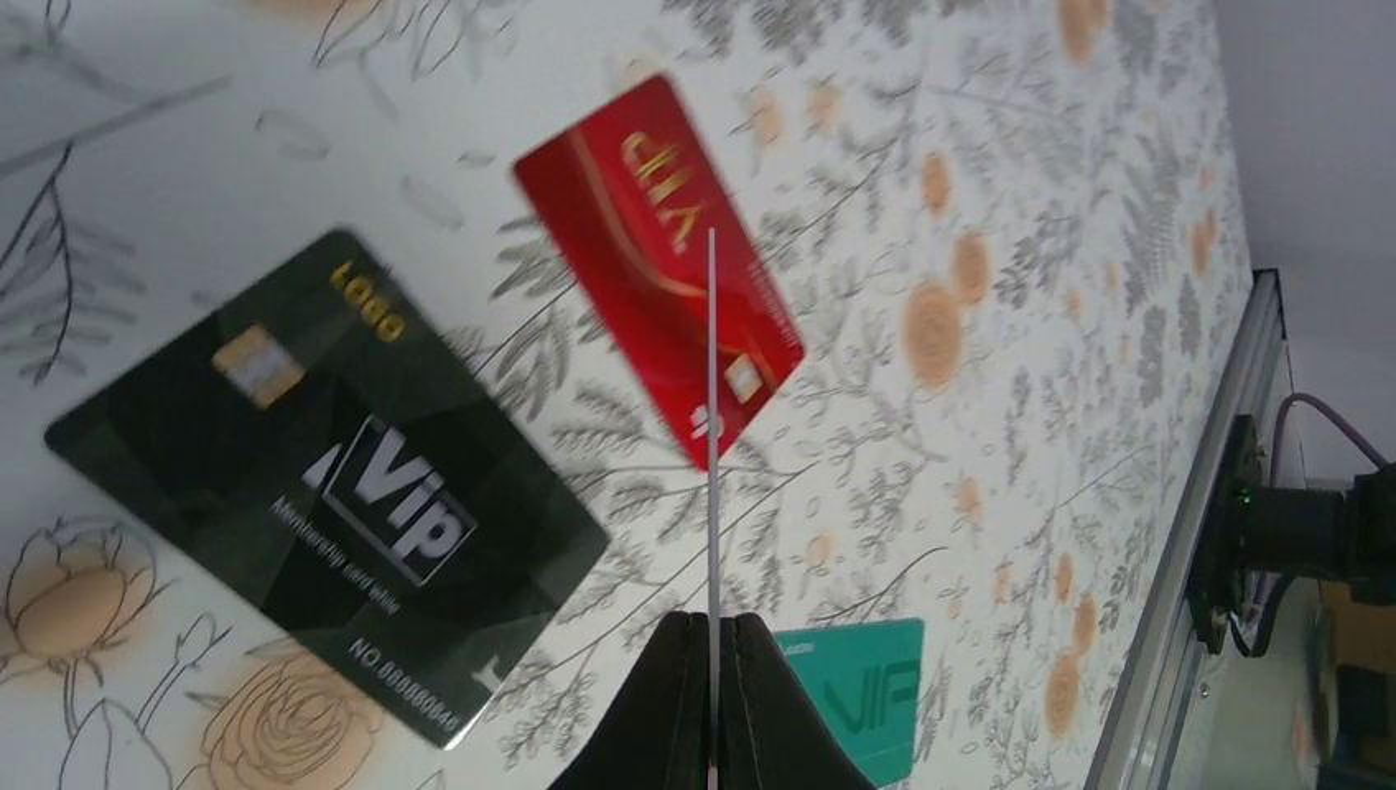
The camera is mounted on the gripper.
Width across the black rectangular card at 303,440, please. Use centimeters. 5.4
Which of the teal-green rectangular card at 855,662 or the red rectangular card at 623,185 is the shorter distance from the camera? red rectangular card
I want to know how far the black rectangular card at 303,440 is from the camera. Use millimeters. 119
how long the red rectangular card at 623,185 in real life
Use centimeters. 8.5
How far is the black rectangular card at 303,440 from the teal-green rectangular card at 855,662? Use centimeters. 17.3
